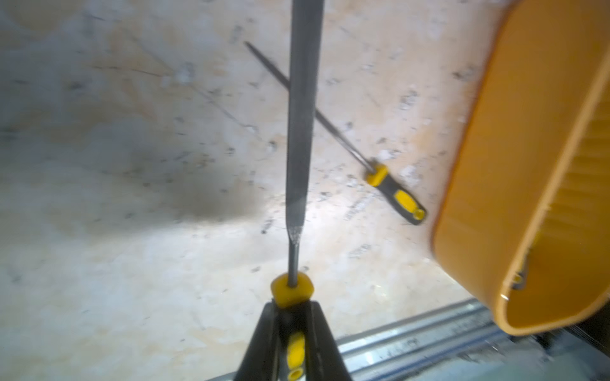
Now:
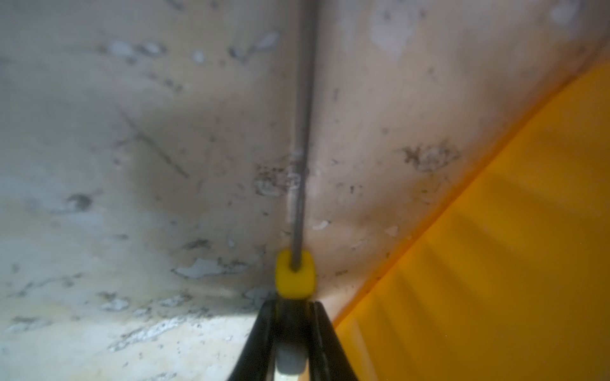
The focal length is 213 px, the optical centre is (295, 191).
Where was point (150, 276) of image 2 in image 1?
[367, 159]
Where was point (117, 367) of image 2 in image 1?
[349, 230]
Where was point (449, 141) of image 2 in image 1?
[470, 61]
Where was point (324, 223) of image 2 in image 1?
[428, 117]
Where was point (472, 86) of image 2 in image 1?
[470, 36]
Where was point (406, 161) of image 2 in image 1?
[454, 76]
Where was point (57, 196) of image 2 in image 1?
[345, 122]
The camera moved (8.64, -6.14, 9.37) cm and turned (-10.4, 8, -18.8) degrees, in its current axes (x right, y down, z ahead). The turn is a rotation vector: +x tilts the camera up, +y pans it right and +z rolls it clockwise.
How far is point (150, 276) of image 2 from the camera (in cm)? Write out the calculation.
Match in image 1: (367, 159)
Lens distortion: small
With the camera's turn undone = (367, 159) rotated by (10.4, -8, 18.8) degrees = (350, 141)
Parallax in x = 350 − 150 = 200 px
Pixels from centre = 350 − 295 = 55 px
Depth = (focal length × move right − pixels from centre × move ahead) / parallax = (213 × 8.64 − 55 × 9.37) / 200 = (1840.32 − 515.35) / 200 = 1324.97 / 200 = 6.6 cm
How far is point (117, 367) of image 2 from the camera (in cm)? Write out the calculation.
Match in image 1: (349, 230)
Lens distortion: small, but non-square pixels can throw off triangulation
Depth ≈ 8.7 cm
